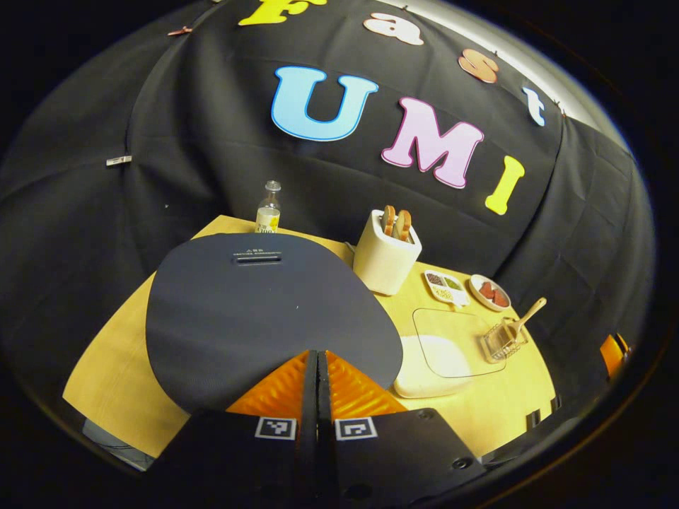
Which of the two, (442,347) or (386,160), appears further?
(386,160)

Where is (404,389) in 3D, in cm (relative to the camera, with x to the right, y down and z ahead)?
(11.3, 24.4, 29.2)

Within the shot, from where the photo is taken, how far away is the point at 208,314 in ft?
0.496

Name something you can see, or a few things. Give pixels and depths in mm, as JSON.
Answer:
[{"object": "lid", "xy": [260, 311], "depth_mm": 171}]

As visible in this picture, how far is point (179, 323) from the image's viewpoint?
133mm

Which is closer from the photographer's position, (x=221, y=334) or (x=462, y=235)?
(x=221, y=334)

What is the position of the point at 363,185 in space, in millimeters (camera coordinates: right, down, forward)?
(80, -252, 697)

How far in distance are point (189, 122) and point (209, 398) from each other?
2.630 feet

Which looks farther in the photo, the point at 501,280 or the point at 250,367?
the point at 501,280

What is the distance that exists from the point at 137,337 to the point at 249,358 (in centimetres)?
28.8

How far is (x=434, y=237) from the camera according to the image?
834 mm

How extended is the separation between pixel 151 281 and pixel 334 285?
1.339ft

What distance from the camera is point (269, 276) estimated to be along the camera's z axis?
0.208 m

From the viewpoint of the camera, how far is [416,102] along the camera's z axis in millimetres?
552

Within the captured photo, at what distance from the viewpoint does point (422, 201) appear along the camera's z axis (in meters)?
0.750

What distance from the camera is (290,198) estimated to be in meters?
0.687

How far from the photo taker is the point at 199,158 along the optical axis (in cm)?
55.5

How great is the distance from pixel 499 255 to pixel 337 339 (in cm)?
111.7
